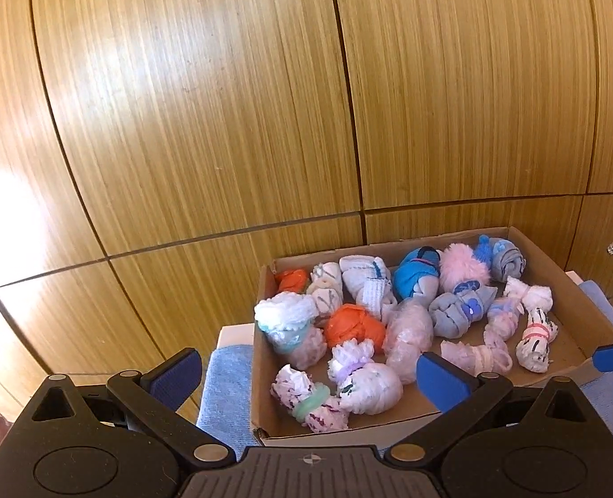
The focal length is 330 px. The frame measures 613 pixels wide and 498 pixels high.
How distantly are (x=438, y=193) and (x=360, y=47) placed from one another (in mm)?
179

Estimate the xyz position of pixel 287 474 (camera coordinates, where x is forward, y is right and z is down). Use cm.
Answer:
(5.0, -0.4, 4.1)

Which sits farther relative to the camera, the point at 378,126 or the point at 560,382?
the point at 378,126

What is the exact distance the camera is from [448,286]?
31.0 centimetres

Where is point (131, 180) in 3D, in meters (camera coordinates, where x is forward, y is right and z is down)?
(0.332, -0.196, -0.081)

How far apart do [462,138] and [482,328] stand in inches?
7.76

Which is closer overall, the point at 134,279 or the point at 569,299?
the point at 569,299

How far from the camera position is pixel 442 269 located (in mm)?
322

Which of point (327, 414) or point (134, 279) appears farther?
point (134, 279)

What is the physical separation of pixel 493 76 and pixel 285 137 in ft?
0.750

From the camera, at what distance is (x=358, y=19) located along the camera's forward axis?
0.819 feet

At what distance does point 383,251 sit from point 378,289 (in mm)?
85

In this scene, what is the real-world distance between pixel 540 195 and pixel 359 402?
1.134ft

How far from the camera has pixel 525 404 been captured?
0.233ft

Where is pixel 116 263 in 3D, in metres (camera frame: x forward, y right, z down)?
(0.389, -0.253, 0.014)

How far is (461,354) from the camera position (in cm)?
22.8

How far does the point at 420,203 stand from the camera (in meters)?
0.354

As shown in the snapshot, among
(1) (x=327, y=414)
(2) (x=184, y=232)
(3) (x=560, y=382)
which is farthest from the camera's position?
(2) (x=184, y=232)

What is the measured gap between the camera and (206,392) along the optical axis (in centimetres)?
28.5

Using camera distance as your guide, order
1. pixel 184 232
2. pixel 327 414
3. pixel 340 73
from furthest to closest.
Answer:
pixel 184 232 > pixel 340 73 > pixel 327 414

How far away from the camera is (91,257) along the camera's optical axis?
383mm

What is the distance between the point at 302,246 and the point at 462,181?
200 mm

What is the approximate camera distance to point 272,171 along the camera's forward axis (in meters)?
0.335
